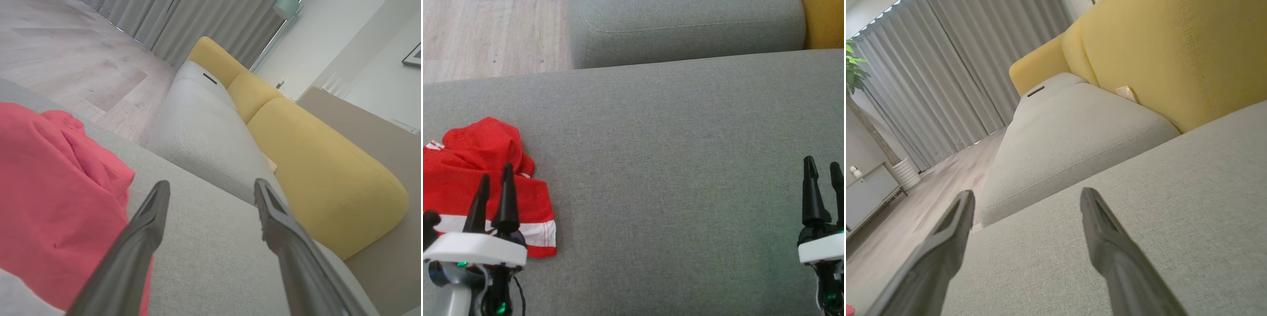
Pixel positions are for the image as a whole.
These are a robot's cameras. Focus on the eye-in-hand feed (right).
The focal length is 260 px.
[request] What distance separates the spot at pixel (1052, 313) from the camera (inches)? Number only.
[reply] 9.5
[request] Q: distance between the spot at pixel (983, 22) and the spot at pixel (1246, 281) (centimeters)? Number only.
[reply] 387.6
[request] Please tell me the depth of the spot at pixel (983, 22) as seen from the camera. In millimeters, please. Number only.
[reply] 3425
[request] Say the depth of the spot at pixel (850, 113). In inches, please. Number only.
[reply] 123.5
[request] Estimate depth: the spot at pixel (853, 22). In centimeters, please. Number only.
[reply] 324.3
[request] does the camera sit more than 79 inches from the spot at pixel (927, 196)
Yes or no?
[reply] Yes.
